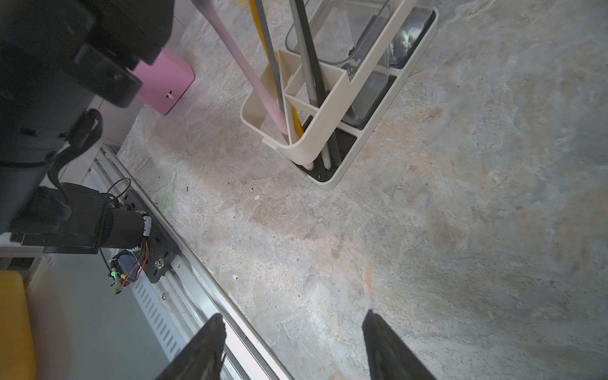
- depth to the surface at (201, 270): 34 cm
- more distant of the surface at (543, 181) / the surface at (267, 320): the surface at (267, 320)
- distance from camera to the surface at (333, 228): 26 cm
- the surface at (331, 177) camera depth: 26 cm
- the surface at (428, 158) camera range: 23 cm
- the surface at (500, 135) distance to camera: 21 cm
